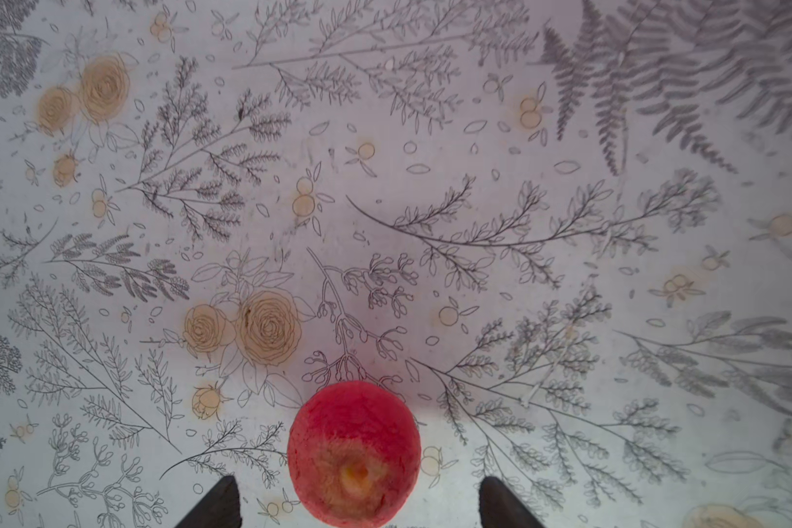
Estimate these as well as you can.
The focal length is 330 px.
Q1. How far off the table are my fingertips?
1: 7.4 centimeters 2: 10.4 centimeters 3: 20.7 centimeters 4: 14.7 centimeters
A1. 1

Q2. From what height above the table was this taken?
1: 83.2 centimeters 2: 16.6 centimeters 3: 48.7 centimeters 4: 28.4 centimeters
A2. 2

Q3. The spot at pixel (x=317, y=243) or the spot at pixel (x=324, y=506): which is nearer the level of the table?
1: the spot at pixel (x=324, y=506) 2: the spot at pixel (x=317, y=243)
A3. 2

